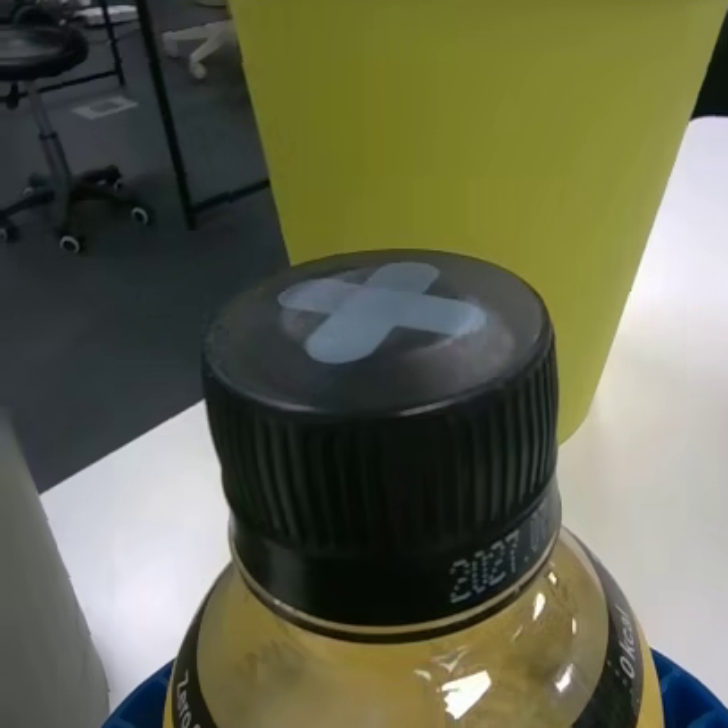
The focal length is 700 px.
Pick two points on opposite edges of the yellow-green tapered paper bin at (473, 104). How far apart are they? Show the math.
Real size: about 17.5 cm
Opposite edges: (229, 8), (667, 175)
Apparent size = sqrt((667 - 229)^2 + (175 - 8)^2) = 469 px
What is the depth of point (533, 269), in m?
0.269
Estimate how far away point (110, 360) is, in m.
1.563
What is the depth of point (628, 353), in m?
0.430
